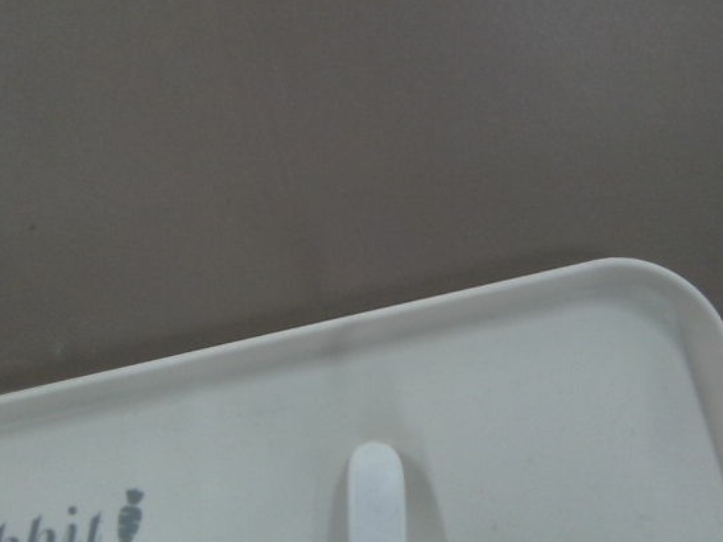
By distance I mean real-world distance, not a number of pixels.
(1) Length of the straight line joining point [86, 154] and point [454, 45]? A rough figure will do.
Solution: Close to 136 millimeters.
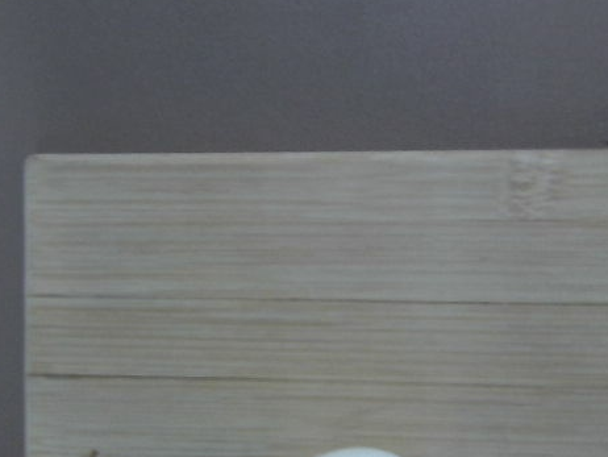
(2) Length of the straight line joining point [388, 58] and point [446, 108]? A rough figure will do.
Solution: Close to 23 millimeters.
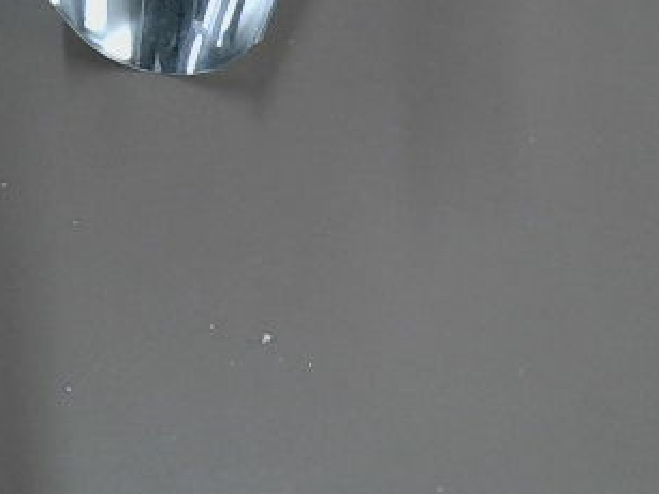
(3) Length of the straight line joining point [260, 260] and point [101, 35]? A rough figure will do.
Solution: Close to 91 millimeters.
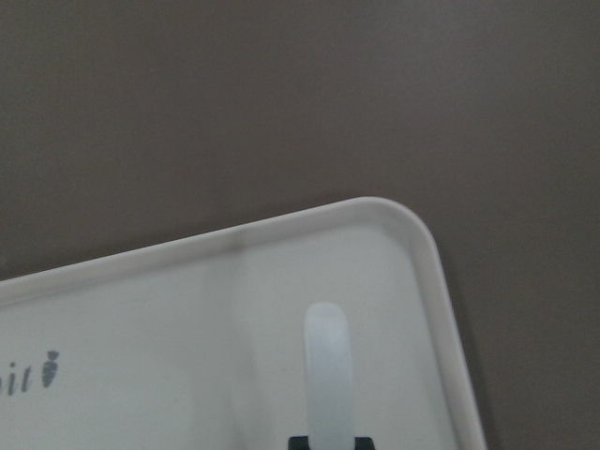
(4) Length of the straight line joining point [406, 382] and point [135, 369]? A rough figure will do.
Solution: Close to 132 millimeters.
